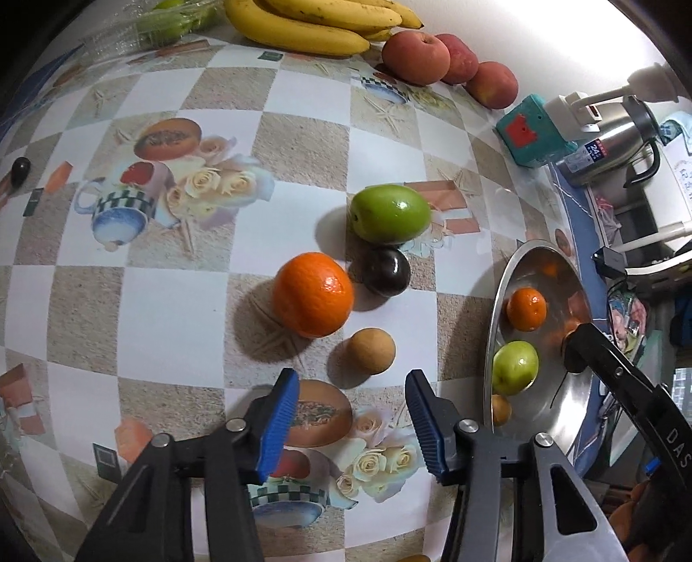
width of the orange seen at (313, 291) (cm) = 3.7
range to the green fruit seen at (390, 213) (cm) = 13.6
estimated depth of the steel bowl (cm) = 21.9
